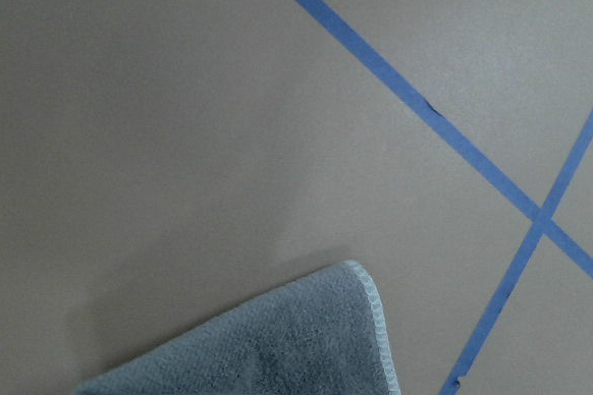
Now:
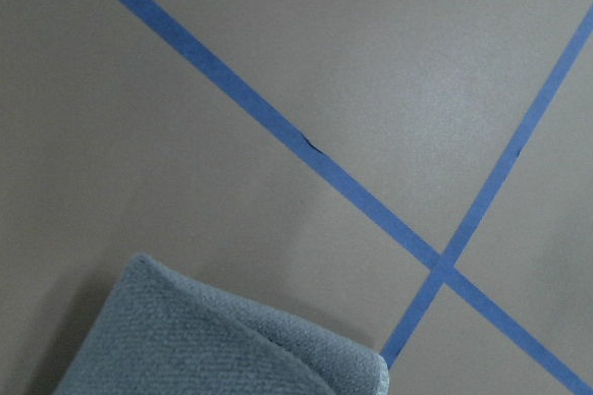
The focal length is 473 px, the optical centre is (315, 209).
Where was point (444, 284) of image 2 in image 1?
[544, 234]
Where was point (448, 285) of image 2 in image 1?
[547, 235]
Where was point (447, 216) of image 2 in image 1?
[545, 173]
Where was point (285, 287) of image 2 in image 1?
[415, 236]
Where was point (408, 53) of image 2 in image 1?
[507, 25]
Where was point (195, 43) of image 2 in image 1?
[335, 17]
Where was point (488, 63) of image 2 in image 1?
[574, 34]
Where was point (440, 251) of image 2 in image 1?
[540, 205]
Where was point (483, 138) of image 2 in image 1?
[572, 102]
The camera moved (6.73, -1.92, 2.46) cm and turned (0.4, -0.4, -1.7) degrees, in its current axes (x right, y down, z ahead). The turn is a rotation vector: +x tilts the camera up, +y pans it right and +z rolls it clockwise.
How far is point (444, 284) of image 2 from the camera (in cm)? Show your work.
Same point in image 1: (544, 234)
Lens distortion: small
Without the rotation = (544, 234) rotated by (-0.4, 0.4, 1.7) degrees = (547, 244)
Disparity in x = 547 - 444 = 103 px
Pixels from centre = 547 - 315 = 232 px
Depth = (focal length * move right - pixels from centre * move ahead) / disparity = (473 * 6.73 - 232 * 2.46) / 103 = (3183.29 - 570.72) / 103 = 2612.57 / 103 = 25.4 cm
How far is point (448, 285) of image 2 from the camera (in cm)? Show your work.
Same point in image 1: (547, 235)
Lens distortion: small
Without the rotation = (547, 235) rotated by (-0.4, 0.4, 1.7) degrees = (550, 245)
Disparity in x = 550 - 448 = 102 px
Pixels from centre = 550 - 315 = 235 px
Depth = (focal length * move right - pixels from centre * move ahead) / disparity = (473 * 6.73 - 235 * 2.46) / 102 = (3183.29 - 578.1) / 102 = 2605.19 / 102 = 25.5 cm
